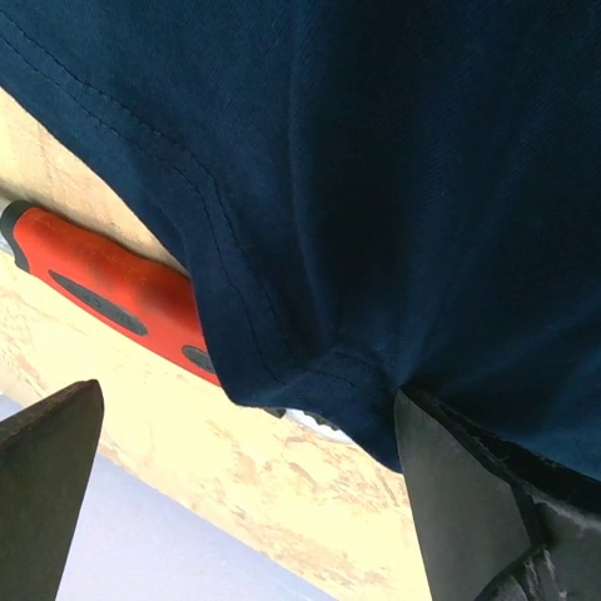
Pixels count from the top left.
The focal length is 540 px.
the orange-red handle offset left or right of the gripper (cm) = left: 4
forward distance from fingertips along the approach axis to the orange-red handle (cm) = 3
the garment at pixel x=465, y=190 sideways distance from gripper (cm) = right: 4
